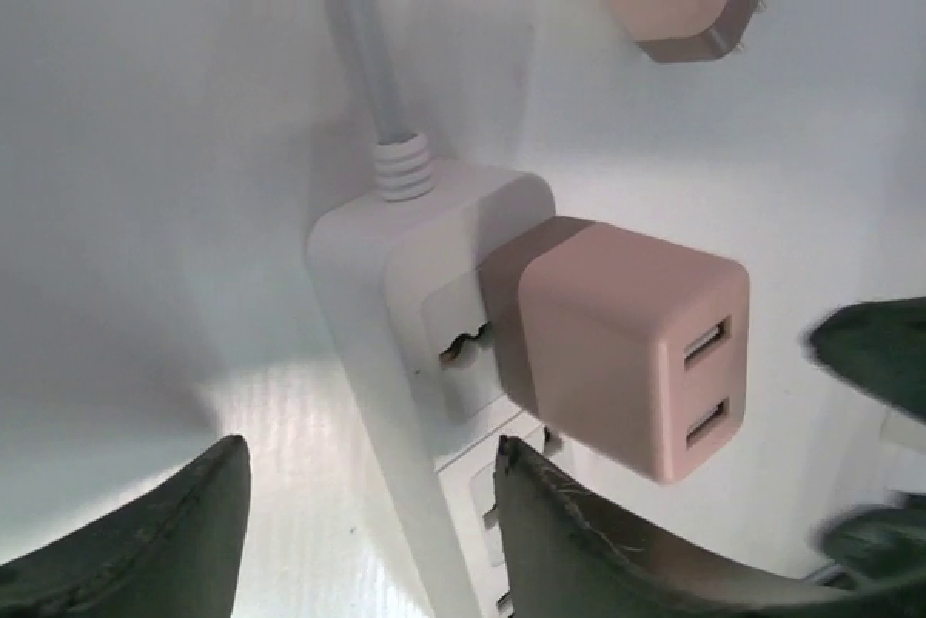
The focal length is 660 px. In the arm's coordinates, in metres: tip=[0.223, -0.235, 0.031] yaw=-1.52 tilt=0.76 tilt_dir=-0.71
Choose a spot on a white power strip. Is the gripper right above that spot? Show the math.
White power strip: at (395, 253)
Spot straight below the gripper: (320, 413)
Offset right in the image ≈ 0.002 m
Offset up in the image ≈ 0.045 m
Image right, in the arm's axes = (cos(yaw), sin(yaw)) = (cos(-1.52), sin(-1.52)) = (0.051, -0.999)
Image up, in the arm's axes = (-sin(yaw), cos(yaw)) = (0.999, 0.051)
Move = offset right * image right + offset up * image up = 0.002 * (0.051, -0.999) + 0.045 * (0.999, 0.051) = (0.045, 0.000) m
Goal = tip + move = (0.223, -0.235) + (0.045, 0.000) = (0.268, -0.235) m
Distance to move = sqrt(0.045^2 + 0.000^2) = 0.045 m
Lined up (within 0.02 m)? 0.045 >= 0.02, so no
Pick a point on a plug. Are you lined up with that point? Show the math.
Plug: at (617, 305)
Spot straight below the gripper: (320, 413)
Offset right in the image ≈ 0.023 m
Offset up in the image ≈ 0.040 m
Image right, in the arm's axes = (cos(yaw), sin(yaw)) = (cos(-1.52), sin(-1.52)) = (0.051, -0.999)
Image up, in the arm's axes = (-sin(yaw), cos(yaw)) = (0.999, 0.051)
Move = offset right * image right + offset up * image up = 0.023 * (0.051, -0.999) + 0.040 * (0.999, 0.051) = (0.041, -0.021) m
Goal = tip + move = (0.223, -0.235) + (0.041, -0.021) = (0.264, -0.256) m
Distance to move = sqrt(0.041^2 + (-0.021)^2) = 0.046 m
Lined up (within 0.02 m)? 0.046 >= 0.02, so no
